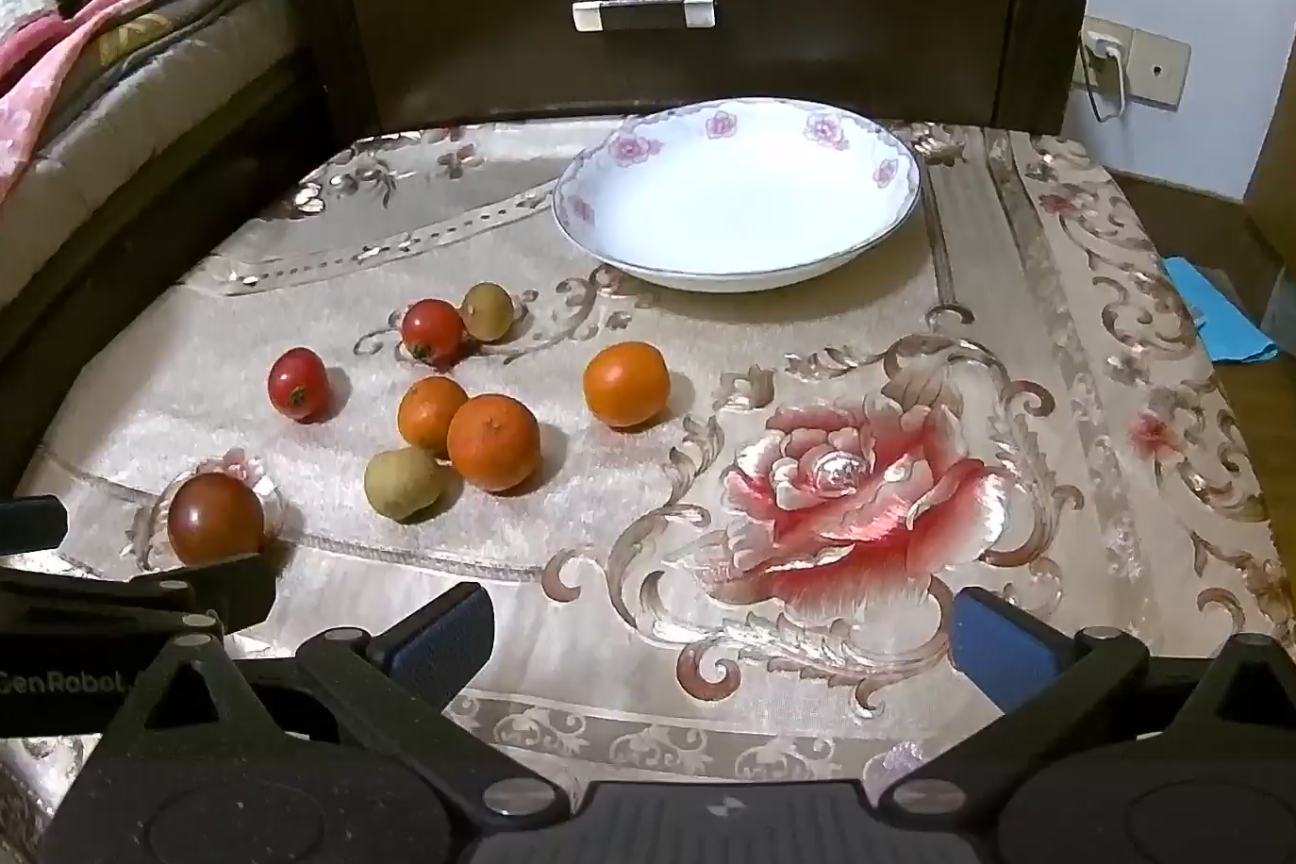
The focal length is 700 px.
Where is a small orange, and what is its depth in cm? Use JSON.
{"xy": [492, 435], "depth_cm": 23.4}
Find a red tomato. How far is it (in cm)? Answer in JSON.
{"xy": [299, 380], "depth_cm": 26.2}
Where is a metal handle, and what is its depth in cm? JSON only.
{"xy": [644, 9], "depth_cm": 36.9}
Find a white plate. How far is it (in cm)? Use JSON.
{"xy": [739, 192], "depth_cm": 36.2}
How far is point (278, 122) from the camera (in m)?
0.42
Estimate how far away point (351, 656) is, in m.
0.08
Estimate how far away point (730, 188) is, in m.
0.37
